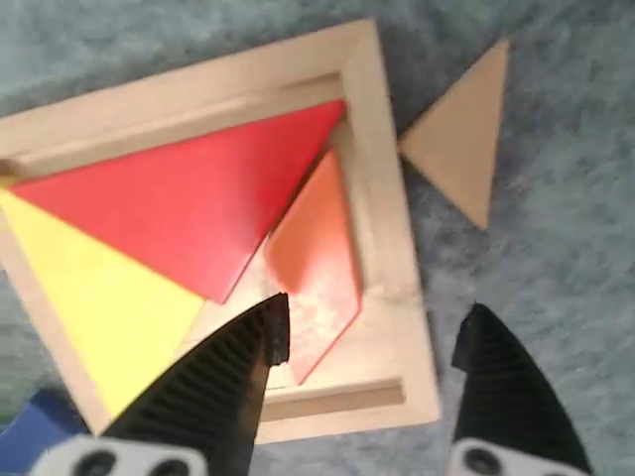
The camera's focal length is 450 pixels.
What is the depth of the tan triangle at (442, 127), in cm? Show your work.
Actual span ~ 2.2 cm
Opposite edges: (413, 124), (498, 135)
Apparent span = sqrt((498 - 413)**2 + (135 - 124)**2) = 86 px
Depth = focal length * actual span / apparent span = 450 * 2.2 / 86 = 11.5 cm
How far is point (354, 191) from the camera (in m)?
0.12
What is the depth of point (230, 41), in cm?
11.6
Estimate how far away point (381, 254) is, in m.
0.13
